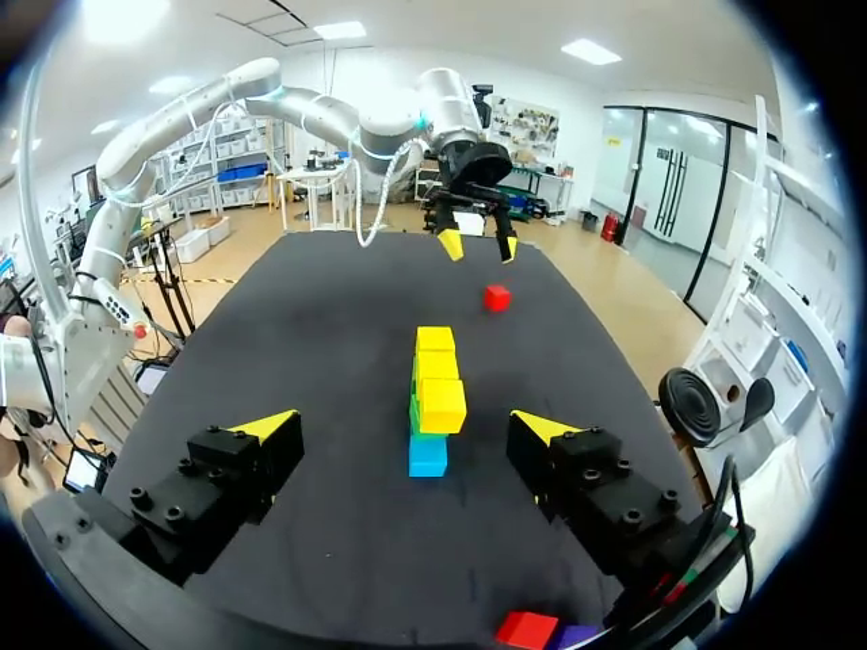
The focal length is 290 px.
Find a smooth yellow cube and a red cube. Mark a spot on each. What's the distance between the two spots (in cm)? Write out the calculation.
Smooth yellow cube: at (435, 364), depth ~ 22.3 cm
Red cube: at (497, 297), depth ~ 43.8 cm
Gap in the image plane ~ 13.3 cm
Depth gap = 43.8 - 22.3 = 21.5 cm
Distance = sqrt(gap in the image plane**2 + depth gap**2) = sqrt(13.3**2 + 21.5**2) = 25.3 cm
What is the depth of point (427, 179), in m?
3.547
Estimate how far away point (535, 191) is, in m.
3.936
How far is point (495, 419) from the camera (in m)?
0.283
